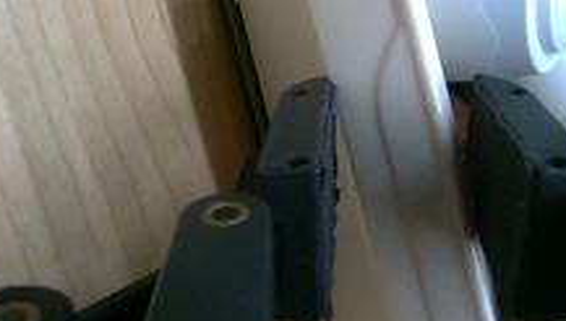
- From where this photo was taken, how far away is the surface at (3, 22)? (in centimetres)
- The surface at (3, 22) sits 10cm from the camera.
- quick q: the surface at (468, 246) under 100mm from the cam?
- yes
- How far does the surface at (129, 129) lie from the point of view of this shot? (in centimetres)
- The distance between the lens and the surface at (129, 129) is 12cm.
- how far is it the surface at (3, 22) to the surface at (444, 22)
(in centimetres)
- A string stretched from the surface at (3, 22) to the surface at (444, 22) would measure 8cm.
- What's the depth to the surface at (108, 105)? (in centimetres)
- The depth of the surface at (108, 105) is 12cm.
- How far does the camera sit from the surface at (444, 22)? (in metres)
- Along the camera's viewing axis, the surface at (444, 22) is 0.10m out.
